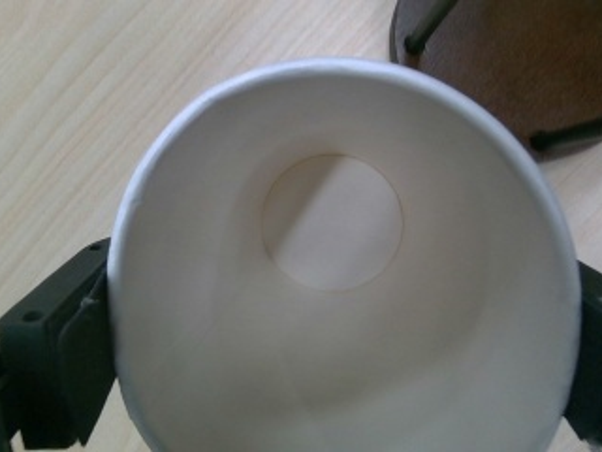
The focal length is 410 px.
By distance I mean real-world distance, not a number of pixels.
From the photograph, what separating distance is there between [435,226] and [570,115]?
0.343 ft

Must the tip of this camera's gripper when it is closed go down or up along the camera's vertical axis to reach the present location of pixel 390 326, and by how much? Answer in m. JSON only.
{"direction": "down", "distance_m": 0.019}

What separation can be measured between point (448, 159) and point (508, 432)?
0.164 feet

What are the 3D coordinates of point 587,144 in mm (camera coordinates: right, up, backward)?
(119, 34, -177)

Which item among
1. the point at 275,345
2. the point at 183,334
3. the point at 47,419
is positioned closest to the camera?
the point at 47,419

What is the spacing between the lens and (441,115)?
0.226ft

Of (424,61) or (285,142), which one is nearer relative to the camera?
(285,142)

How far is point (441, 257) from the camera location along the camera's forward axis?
0.341 feet

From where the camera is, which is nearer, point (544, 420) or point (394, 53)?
point (544, 420)

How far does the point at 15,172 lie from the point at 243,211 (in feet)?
0.430

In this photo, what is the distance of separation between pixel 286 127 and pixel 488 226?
4.7 centimetres

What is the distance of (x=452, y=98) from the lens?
63 millimetres

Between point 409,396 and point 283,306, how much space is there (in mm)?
54

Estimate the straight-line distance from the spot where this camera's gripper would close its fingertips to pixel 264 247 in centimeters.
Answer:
4.4

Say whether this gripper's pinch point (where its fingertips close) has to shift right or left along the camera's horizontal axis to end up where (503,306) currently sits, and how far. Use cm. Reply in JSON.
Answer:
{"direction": "right", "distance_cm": 3.6}

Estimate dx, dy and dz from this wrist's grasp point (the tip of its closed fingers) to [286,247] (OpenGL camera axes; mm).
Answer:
(-7, -1, -45)

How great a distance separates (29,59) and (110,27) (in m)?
0.041

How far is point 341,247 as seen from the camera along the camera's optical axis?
157 millimetres

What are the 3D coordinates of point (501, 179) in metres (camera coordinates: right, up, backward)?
(0.033, 0.008, -0.070)

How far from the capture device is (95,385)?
0.215 feet

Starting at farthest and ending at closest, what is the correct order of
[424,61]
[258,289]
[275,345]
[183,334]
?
1. [424,61]
2. [258,289]
3. [275,345]
4. [183,334]

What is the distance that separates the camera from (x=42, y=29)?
0.181 m

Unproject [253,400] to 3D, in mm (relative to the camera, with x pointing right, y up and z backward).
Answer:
(-11, -39, -91)

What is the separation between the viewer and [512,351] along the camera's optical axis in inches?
3.00

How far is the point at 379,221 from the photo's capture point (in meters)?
0.152

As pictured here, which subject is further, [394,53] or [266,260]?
[394,53]

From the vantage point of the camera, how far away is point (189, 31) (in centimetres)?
18.1
